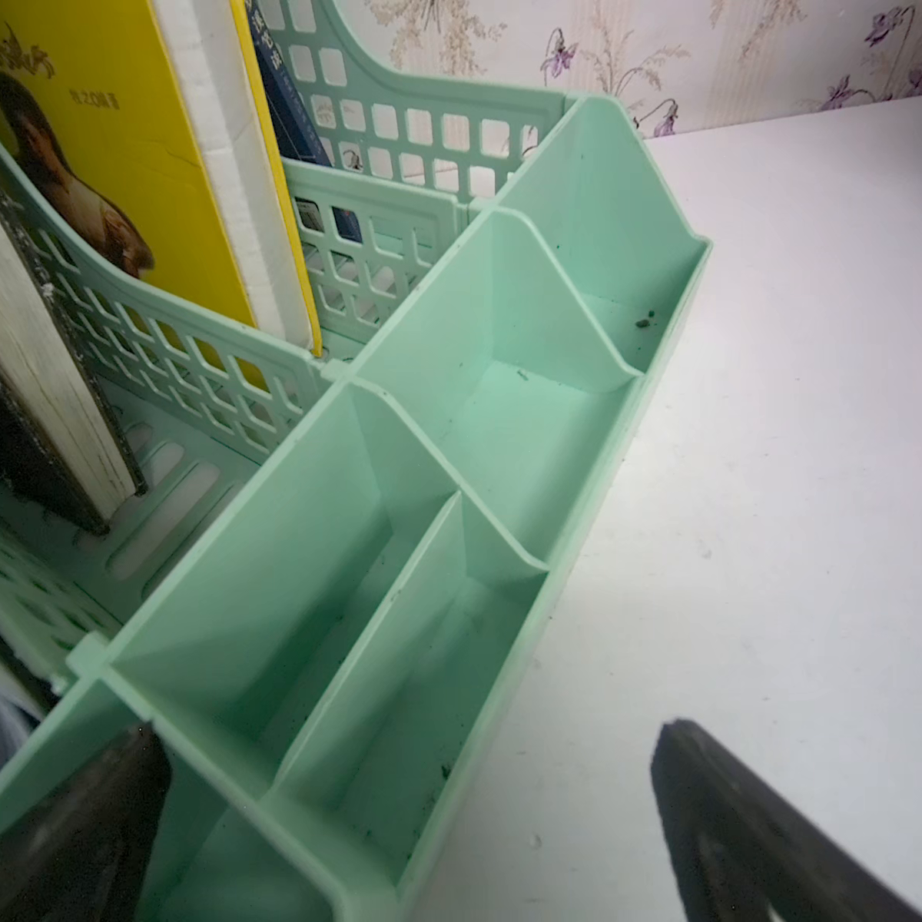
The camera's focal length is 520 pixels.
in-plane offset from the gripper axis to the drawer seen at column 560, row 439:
5.5 cm right; 0.6 cm up.
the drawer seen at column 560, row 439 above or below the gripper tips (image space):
Above.
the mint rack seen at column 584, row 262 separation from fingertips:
22.4 cm.
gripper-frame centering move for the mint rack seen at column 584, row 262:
8.3 cm right; 5.3 cm up.
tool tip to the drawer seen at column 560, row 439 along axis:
11.2 cm.
